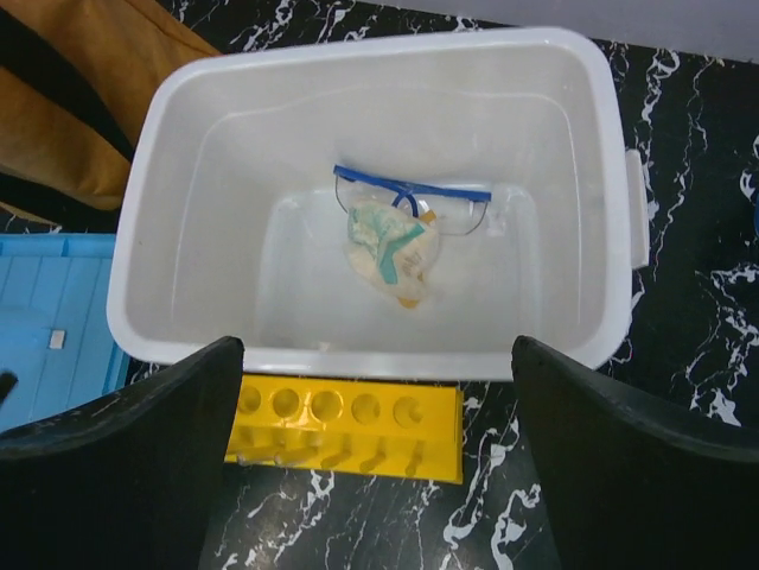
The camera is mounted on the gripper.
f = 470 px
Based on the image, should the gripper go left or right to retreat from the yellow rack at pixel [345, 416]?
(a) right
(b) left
a
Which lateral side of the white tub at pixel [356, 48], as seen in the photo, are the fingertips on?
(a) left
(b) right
b
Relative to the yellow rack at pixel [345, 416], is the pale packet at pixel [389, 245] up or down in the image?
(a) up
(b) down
a
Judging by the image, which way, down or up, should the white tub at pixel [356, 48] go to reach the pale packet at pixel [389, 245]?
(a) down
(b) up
a
